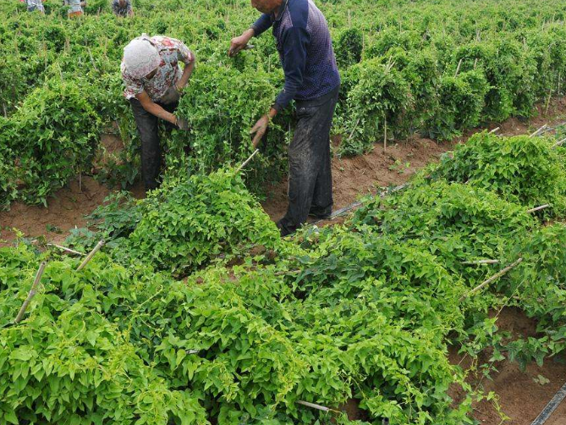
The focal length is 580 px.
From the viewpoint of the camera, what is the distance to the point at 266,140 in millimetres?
6293

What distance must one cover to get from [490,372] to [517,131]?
7.21 meters

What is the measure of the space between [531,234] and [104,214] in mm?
3915

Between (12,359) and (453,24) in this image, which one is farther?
(453,24)

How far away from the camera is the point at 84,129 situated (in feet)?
20.4

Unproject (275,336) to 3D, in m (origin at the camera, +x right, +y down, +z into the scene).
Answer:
(-0.04, 0.70, 3.27)

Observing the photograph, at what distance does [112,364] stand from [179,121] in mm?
3535

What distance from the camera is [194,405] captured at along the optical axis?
3.03 metres

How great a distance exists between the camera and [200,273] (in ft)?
14.1

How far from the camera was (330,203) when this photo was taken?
6.40 meters

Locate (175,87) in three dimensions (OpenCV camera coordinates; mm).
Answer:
(-1143, -1327, 6065)

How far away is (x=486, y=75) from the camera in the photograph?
10106 millimetres

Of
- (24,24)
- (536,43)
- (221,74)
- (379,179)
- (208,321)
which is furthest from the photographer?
(24,24)

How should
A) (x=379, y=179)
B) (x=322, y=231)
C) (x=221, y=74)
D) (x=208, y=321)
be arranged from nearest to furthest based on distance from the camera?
(x=208, y=321), (x=322, y=231), (x=221, y=74), (x=379, y=179)

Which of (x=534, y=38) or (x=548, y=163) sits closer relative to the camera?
(x=548, y=163)

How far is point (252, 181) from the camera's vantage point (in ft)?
20.8

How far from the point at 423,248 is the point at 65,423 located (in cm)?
280

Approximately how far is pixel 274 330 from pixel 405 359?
857 mm

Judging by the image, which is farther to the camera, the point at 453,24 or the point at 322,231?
the point at 453,24

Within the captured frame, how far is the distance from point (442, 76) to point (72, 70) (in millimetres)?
5981

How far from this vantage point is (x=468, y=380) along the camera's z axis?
4.11 m

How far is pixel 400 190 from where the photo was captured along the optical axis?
6428 mm

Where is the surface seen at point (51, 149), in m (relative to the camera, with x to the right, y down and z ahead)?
(-2.49, -0.68, 6.11)
